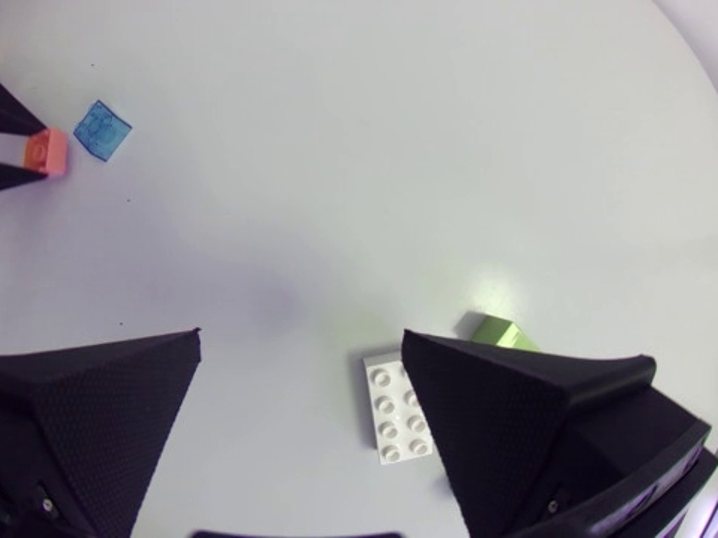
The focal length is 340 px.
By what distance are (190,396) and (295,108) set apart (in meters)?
0.19

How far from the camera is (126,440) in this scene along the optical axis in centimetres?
6.0

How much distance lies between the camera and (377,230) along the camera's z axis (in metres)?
0.19

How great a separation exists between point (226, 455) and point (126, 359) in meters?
0.16

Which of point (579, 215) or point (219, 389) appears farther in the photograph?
point (579, 215)

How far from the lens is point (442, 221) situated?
0.20m

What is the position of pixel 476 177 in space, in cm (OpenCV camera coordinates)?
(7.4, -5.5, 19.7)

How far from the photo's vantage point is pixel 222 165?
0.608 ft

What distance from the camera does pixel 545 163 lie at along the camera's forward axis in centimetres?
20.2

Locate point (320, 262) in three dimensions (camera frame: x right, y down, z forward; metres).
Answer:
(-0.021, -0.004, 0.189)

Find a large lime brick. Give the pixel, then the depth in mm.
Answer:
(495, 329), 176 mm

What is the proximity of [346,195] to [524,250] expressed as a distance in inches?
4.62

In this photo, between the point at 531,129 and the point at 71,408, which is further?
the point at 531,129

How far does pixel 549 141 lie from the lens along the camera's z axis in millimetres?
202

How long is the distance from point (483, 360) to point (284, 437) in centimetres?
15.6

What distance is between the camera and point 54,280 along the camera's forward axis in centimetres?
17.4

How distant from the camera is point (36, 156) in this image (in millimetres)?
142

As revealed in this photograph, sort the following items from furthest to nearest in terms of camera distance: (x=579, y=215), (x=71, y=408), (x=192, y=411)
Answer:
(x=579, y=215) > (x=192, y=411) > (x=71, y=408)

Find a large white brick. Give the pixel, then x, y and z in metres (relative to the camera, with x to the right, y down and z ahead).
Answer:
(398, 414), at (0.023, 0.078, 0.172)
